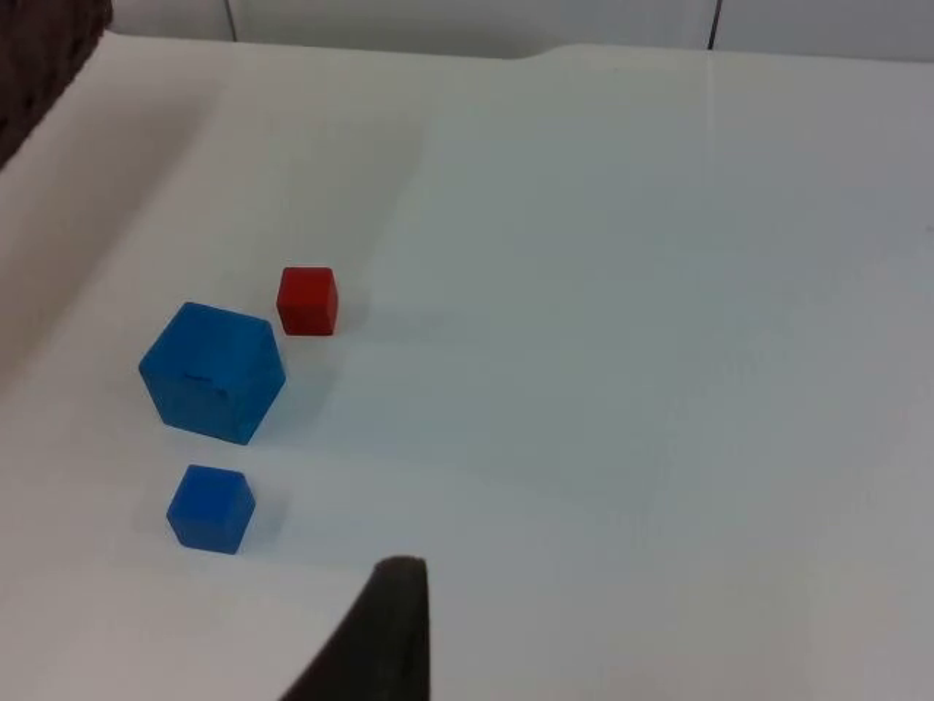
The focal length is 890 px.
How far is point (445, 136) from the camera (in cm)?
67.5
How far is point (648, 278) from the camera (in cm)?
57.4
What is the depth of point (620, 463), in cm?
47.8
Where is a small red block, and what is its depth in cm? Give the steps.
Position in the image: (307, 303)
Edges: (307, 267), (307, 335)
Size in the image = 335 − 267 = 68 px
Actual size ≈ 4.0 cm
Distance = focal length × actual size ÷ size in the image = 890 × 4.0 ÷ 68 = 52.4 cm
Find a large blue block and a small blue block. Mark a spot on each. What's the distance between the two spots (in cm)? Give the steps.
Large blue block: pixel (212, 373), depth ≈ 45.4 cm
Small blue block: pixel (212, 504), depth ≈ 42.8 cm
Difference in the image plane ≈ 6.4 cm
Depth difference = 45.4 − 42.8 = 2.6 cm
Total distance = √(difference in the image plane² + depth difference²) = √(6.4² + 2.6²) = 6.9 cm
